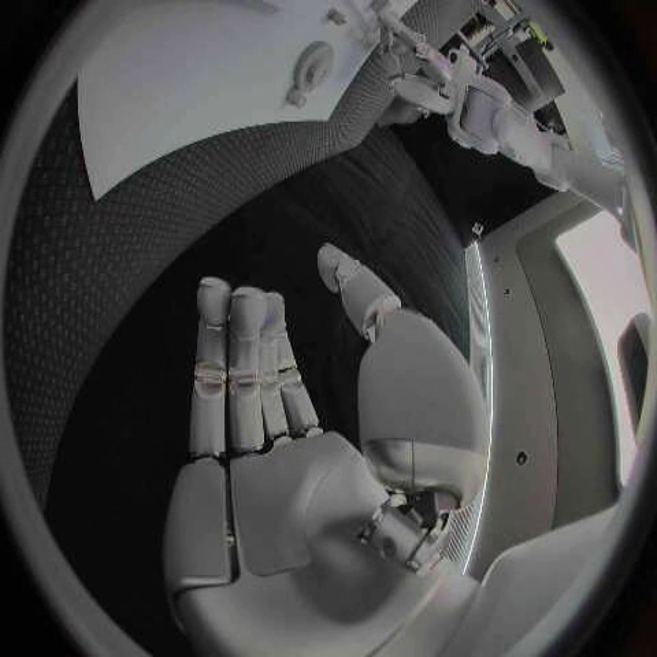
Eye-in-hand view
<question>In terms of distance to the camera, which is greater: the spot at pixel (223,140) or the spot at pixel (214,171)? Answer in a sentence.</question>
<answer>Of the spot at pixel (223,140) and the spot at pixel (214,171), the one sitting further away is the spot at pixel (214,171).</answer>
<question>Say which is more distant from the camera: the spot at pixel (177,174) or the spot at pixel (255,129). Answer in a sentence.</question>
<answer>Of the spot at pixel (177,174) and the spot at pixel (255,129), the more distant from the viewpoint is the spot at pixel (255,129).</answer>
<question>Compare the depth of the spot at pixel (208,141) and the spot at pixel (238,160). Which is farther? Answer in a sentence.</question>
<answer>In terms of distance to the camera, between the spot at pixel (208,141) and the spot at pixel (238,160) the larger belongs to the spot at pixel (238,160).</answer>
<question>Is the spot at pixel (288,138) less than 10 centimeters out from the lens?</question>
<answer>no</answer>
